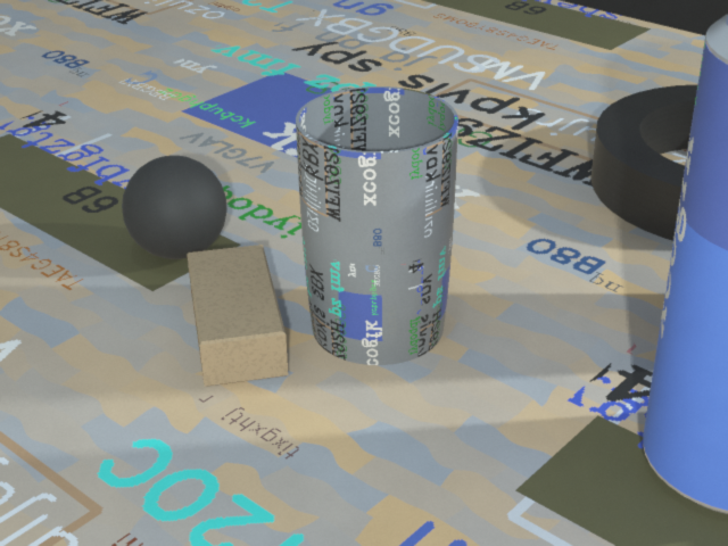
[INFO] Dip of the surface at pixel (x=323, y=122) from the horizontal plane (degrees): 90
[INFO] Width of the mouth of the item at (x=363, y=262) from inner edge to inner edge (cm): 5
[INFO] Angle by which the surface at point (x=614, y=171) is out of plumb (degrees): 0
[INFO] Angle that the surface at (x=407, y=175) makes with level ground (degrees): 90
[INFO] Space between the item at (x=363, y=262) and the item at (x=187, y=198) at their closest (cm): 5
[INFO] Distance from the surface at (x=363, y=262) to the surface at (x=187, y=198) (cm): 9
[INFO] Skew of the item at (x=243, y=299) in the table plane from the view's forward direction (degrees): 11
